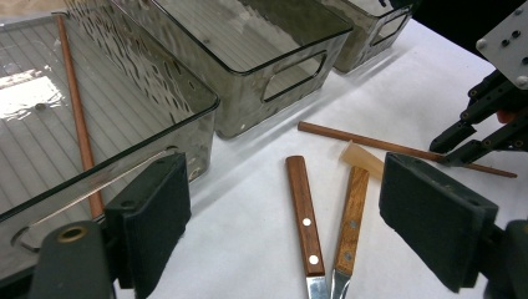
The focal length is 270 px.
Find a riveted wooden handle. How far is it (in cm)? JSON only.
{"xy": [298, 176], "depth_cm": 22.5}
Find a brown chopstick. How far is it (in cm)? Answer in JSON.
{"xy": [305, 127], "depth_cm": 27.0}
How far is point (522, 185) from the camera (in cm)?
29.4
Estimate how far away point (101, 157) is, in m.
0.206
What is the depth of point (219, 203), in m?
0.208
